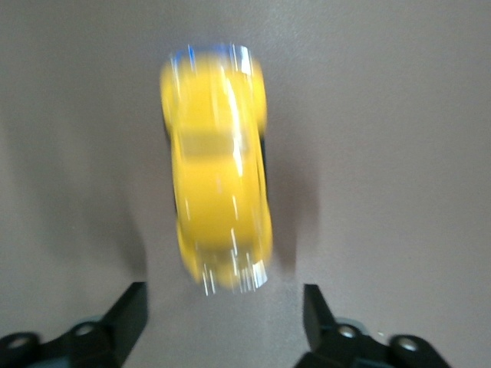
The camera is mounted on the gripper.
Measured across, the yellow beetle car comes to four centimetres.
The maximum extent of the yellow beetle car is roughly twelve centimetres.
